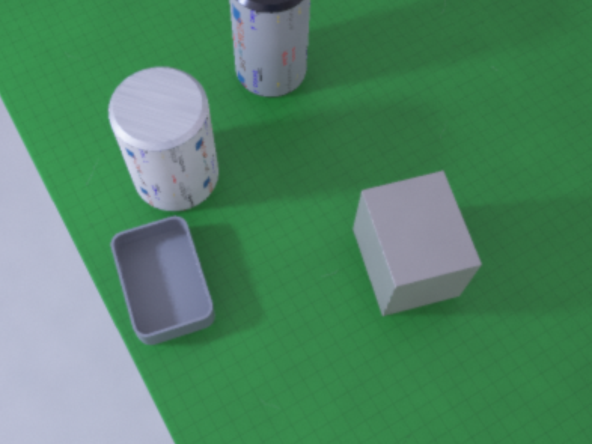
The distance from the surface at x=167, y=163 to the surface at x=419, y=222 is 19.4 cm.
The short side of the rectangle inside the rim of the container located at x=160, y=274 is 5.9 cm.
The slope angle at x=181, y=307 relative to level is 0°.
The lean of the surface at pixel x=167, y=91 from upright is 90°.
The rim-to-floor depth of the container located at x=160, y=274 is 2.1 cm.
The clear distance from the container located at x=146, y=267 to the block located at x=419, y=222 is 13.1 cm.
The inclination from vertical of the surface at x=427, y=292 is 0°.
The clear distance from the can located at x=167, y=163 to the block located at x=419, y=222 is 12.5 cm.
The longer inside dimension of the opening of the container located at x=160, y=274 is 8.8 cm.
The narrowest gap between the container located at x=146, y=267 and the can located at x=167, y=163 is 1.4 cm.
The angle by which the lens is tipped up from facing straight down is 25°.
